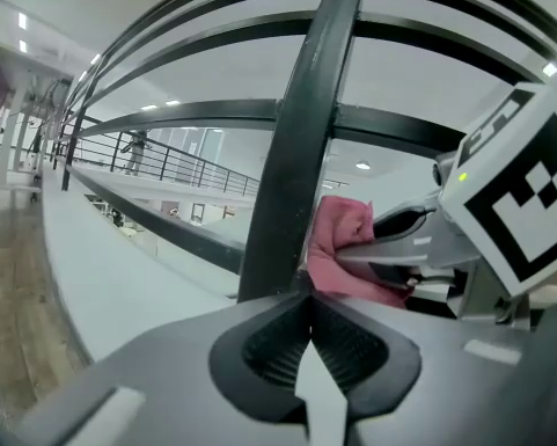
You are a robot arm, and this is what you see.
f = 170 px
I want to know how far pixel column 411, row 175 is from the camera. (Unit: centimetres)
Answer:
119 centimetres.
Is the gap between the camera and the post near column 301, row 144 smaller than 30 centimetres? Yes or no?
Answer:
Yes.
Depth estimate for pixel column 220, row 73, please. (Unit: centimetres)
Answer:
337 centimetres.
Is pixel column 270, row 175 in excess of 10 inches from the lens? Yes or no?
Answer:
No.
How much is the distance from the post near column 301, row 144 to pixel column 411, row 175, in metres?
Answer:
1.55 metres.
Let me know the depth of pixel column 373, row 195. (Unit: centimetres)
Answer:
132 centimetres.
